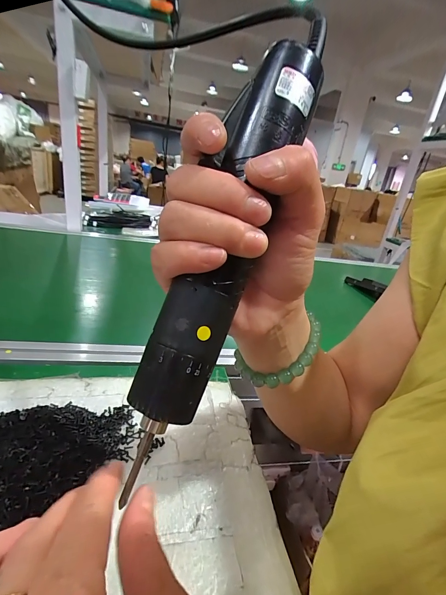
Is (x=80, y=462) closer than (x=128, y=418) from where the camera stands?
Yes

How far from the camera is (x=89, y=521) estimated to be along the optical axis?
0.111 m

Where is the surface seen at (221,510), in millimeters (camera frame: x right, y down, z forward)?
(-1, 165, 236)

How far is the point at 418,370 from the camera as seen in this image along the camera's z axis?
182 millimetres

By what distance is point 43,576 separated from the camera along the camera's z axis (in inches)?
3.48

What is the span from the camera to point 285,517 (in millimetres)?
926

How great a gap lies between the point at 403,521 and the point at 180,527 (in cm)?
15.2

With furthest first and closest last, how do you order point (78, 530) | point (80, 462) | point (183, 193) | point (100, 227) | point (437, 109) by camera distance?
point (437, 109) > point (100, 227) > point (80, 462) > point (183, 193) > point (78, 530)

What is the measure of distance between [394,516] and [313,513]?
91.8cm

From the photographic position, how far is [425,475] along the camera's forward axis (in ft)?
0.484

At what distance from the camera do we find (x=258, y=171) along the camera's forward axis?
0.127 meters

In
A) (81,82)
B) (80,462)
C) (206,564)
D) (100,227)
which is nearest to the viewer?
(206,564)

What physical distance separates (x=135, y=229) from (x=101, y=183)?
0.742m

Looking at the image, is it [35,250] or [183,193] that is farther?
[35,250]

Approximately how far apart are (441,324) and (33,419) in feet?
1.028

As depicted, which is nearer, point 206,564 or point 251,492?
point 206,564

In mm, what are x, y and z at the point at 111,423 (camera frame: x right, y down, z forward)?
(-107, 121, 293)

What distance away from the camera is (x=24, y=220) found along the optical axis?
1262 mm

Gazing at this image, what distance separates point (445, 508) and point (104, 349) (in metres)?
0.383

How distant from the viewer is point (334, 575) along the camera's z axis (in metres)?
0.181

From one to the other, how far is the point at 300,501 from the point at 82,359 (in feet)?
2.828

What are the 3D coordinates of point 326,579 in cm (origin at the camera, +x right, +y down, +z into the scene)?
(6.3, 17.1, 18.4)

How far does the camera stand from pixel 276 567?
208 millimetres
